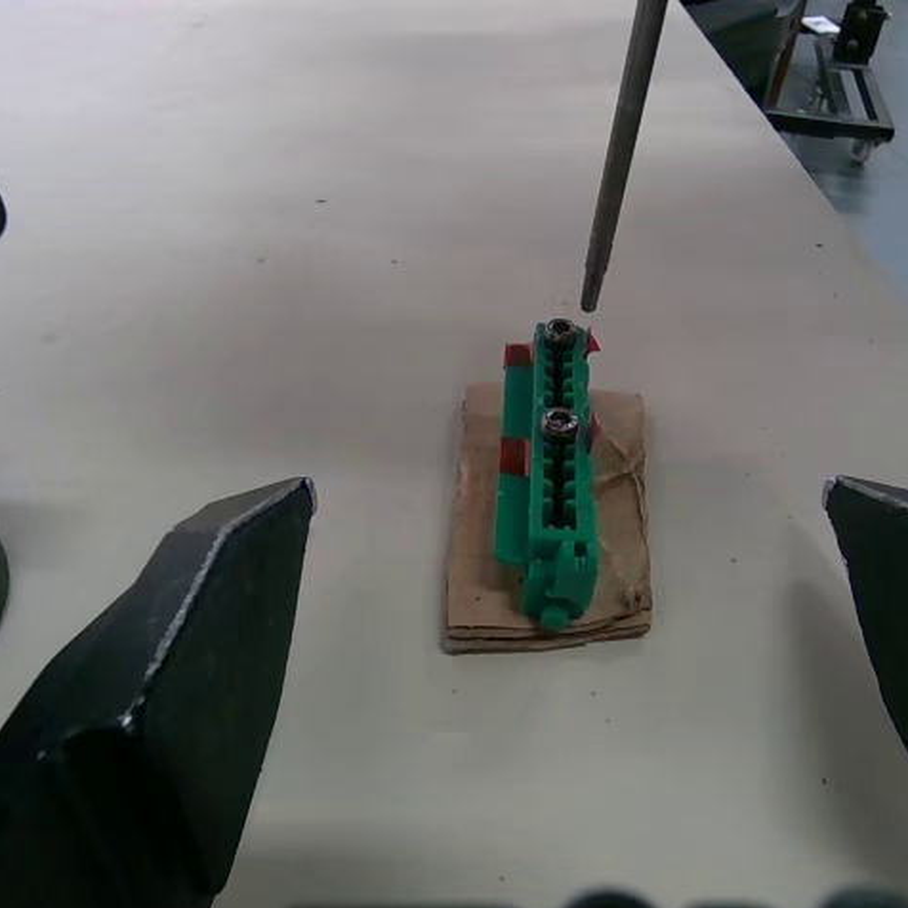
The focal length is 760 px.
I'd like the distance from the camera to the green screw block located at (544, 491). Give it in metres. About 0.097 metres from the camera.
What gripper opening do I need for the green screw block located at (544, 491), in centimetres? Close to 1.3 centimetres.
